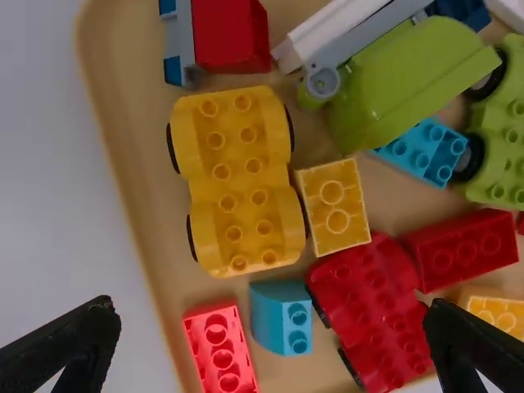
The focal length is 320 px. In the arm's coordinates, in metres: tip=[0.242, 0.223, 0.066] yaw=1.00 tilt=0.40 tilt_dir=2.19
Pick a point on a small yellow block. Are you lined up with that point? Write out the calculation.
Small yellow block: at (333, 209)
Where the gripper would land: (250, 260)
Gap right in the image ≈ 0.045 m
Gap up in the image ≈ 0.022 m
Image right, in the arm's axes = (cos(yaw), sin(yaw)) = (cos(1.00), sin(1.00)) = (0.540, 0.841)
Image up, in the arm's axes = (-sin(yaw), cos(yaw)) = (-0.841, 0.540)
Move = gap right × image right + gap up × image up = 0.045 × (0.540, 0.841) + 0.022 × (-0.841, 0.540) = (0.006, 0.050) m
Target = tip + move = (0.242, 0.223) + (0.006, 0.050) = (0.248, 0.273) m
Length of the move = √(0.006² + 0.050²) = 0.050 m
Lined up (within 0.02 m)? 0.050 ≥ 0.02, so no
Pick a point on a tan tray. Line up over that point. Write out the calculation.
Tan tray: at (168, 271)
Where the gripper would land: (250, 260)
Gap right in the image ≈ -0.045 m
Gap up in the image ≈ -0.015 m
Image right, in the arm's axes = (cos(yaw), sin(yaw)) = (cos(1.00), sin(1.00)) = (0.540, 0.841)
Image up, in the arm's axes = (-sin(yaw), cos(yaw)) = (-0.841, 0.540)
Move = gap right × image right + gap up × image up = -0.045 × (0.540, 0.841) + (-0.015) × (-0.841, 0.540) = (-0.012, -0.046) m
Target = tip + move = (0.242, 0.223) + (-0.012, -0.046) = (0.230, 0.177) m
Length of the move = √((-0.012)² + (-0.046)²) = 0.048 m
Lined up to begin with (within 0.02 m)? 0.048 ≥ 0.02, so no
